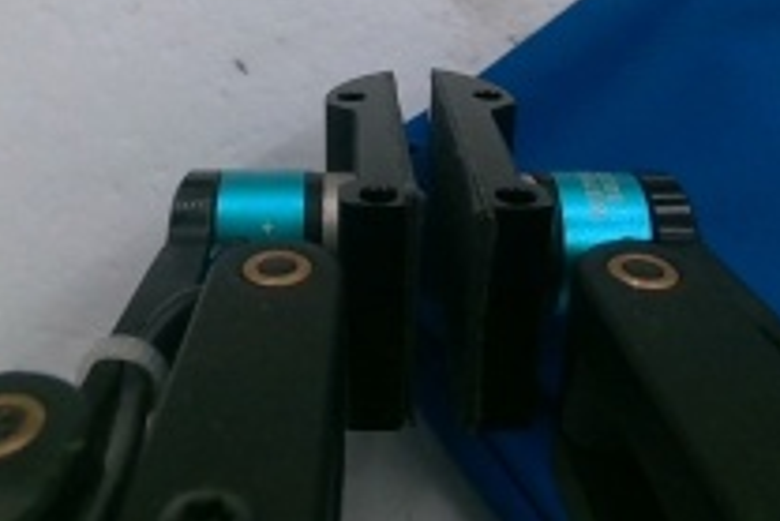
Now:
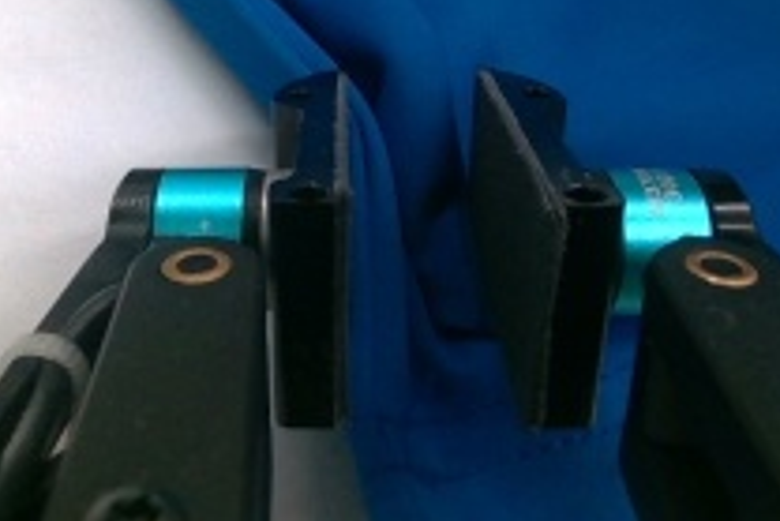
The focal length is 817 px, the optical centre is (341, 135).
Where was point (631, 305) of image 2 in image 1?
on the gripper
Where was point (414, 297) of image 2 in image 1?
moved
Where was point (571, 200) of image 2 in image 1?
on the gripper
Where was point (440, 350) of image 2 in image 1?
moved
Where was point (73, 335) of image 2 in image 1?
on the gripper
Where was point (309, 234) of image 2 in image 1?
on the gripper
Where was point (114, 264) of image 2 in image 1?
on the gripper
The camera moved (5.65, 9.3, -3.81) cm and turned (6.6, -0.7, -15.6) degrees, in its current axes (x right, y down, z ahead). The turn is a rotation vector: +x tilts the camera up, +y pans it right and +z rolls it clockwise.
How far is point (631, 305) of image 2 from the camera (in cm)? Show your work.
Same point in image 1: it moves with the camera, so can't triangulate
Estimated depth: about 8.1 cm
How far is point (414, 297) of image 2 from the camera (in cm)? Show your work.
Same point in image 1: it moved, so can't triangulate
Estimated depth: about 9.9 cm
